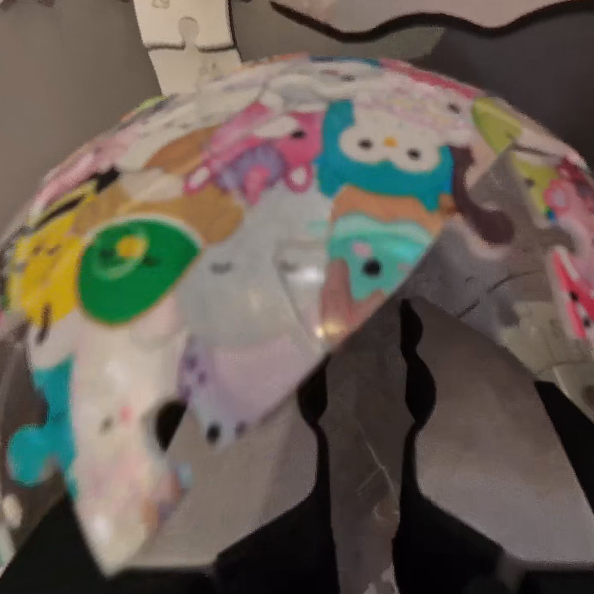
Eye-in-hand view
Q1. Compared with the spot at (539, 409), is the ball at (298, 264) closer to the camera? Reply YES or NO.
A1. YES

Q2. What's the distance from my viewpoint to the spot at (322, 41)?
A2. 5.5 inches

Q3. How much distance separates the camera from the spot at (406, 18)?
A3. 2.8 inches

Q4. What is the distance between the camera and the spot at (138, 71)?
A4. 6.0 inches

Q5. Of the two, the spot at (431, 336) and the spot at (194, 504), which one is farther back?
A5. The spot at (431, 336)

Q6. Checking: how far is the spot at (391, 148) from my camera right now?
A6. 2.0 inches

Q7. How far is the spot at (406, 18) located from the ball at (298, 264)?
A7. 1.9 inches

